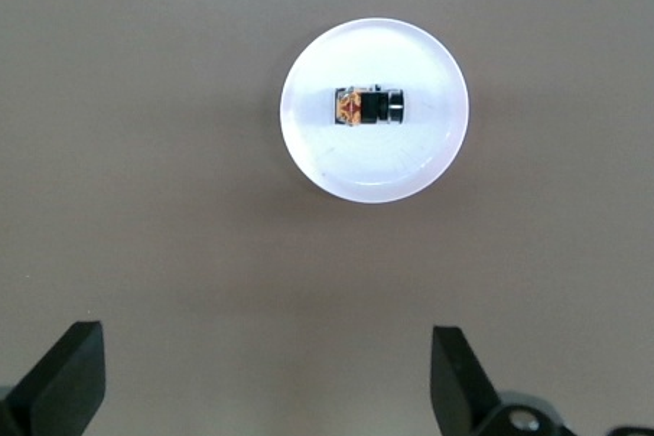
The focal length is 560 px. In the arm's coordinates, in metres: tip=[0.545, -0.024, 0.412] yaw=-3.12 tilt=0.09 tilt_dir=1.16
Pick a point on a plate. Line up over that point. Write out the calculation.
Plate: at (384, 162)
Going straight down, the gripper lands at: (310, 114)
Gap right in the image: about 0.077 m
Gap up in the image: about -0.052 m
Image right, in the arm's axes = (cos(yaw), sin(yaw)) = (cos(-3.12), sin(-3.12)) = (-1.000, -0.022)
Image up, in the arm's axes = (-sin(yaw), cos(yaw)) = (0.022, -1.000)
Move = gap right * image right + gap up * image up = 0.077 * (-1.000, -0.022) + (-0.052) * (0.022, -1.000) = (-0.078, 0.050) m
Target = tip + move = (0.545, -0.024) + (-0.078, 0.050) = (0.467, 0.026) m
Distance to move = sqrt((-0.078)^2 + 0.050^2) = 0.093 m
Already lined up (within 0.02 m)? 0.093 >= 0.02, so no
